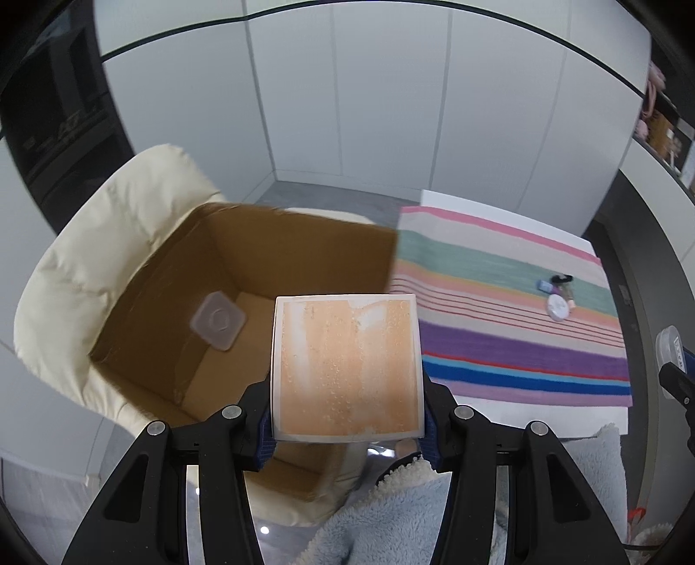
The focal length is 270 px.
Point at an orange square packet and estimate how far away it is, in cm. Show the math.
Position in the image: (347, 365)
Edge pixels: (271, 369), (422, 367)
Apparent span = sqrt((422 - 271)^2 + (369 - 367)^2) = 151 px
Actual span: about 5.1 cm
Depth = focal length * actual span / apparent span = 270 * 5.1 / 151 = 9.1 cm
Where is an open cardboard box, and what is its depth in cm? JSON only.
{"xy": [303, 243], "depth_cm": 35.2}
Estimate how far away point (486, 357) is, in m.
0.381
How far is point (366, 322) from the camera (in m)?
0.090
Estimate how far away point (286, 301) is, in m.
0.093
